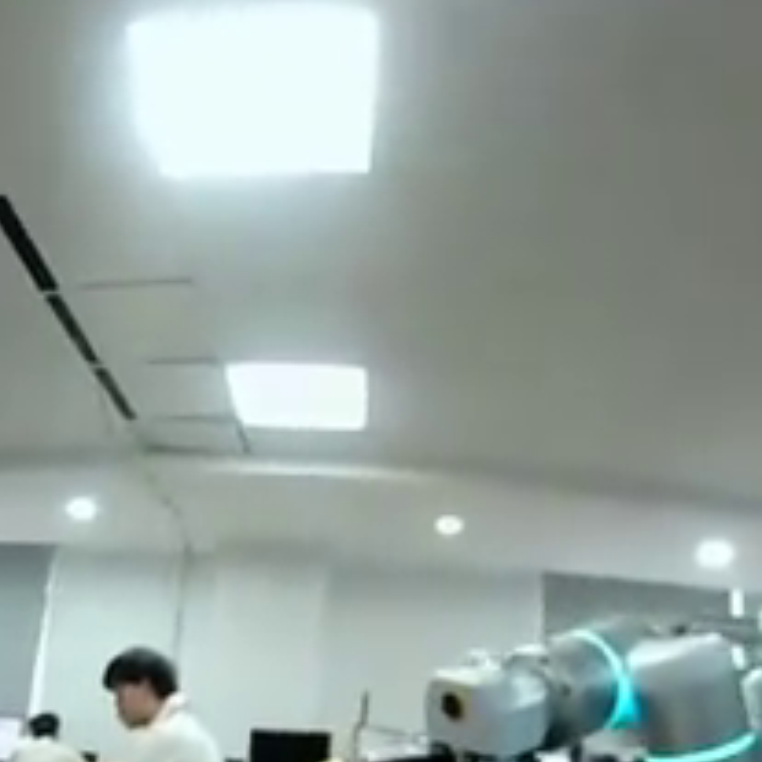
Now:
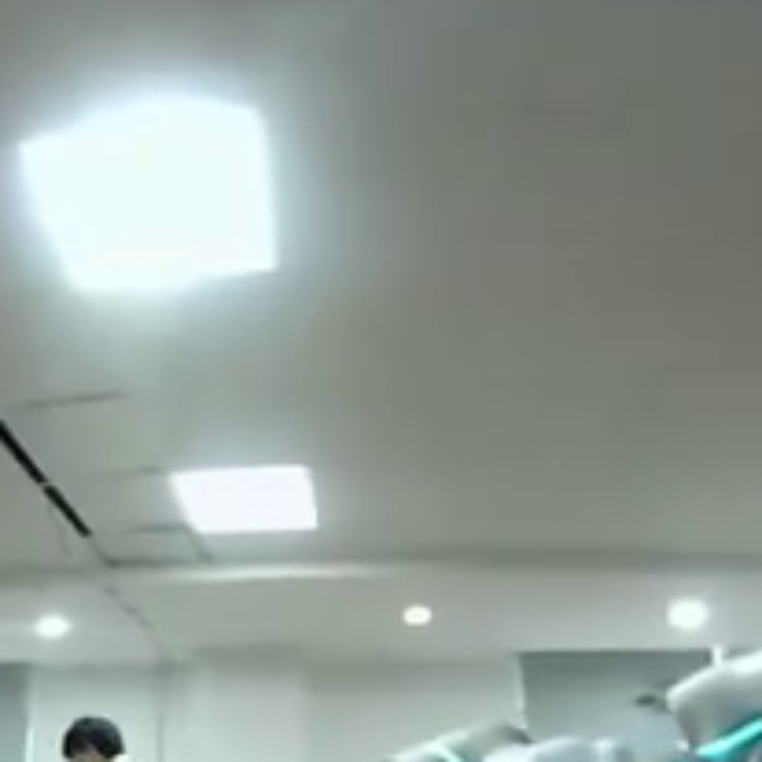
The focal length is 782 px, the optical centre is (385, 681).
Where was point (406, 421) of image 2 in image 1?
[470, 334]
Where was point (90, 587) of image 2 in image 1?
[127, 472]
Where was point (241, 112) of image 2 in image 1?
[363, 17]
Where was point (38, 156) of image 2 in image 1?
[145, 39]
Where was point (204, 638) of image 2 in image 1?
[233, 531]
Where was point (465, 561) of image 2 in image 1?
[505, 477]
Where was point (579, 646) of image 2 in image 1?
[603, 572]
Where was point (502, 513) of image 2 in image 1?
[548, 434]
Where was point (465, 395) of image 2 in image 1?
[532, 316]
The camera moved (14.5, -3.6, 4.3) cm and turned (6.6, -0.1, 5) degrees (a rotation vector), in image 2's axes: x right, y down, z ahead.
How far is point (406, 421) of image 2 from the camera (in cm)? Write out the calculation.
In image 1: (470, 334)
Lens distortion: too large to triangulate
Depth ≈ 285.1 cm
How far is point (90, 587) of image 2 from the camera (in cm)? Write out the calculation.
In image 1: (127, 472)
Lens distortion: too large to triangulate
Depth ≈ 401.7 cm
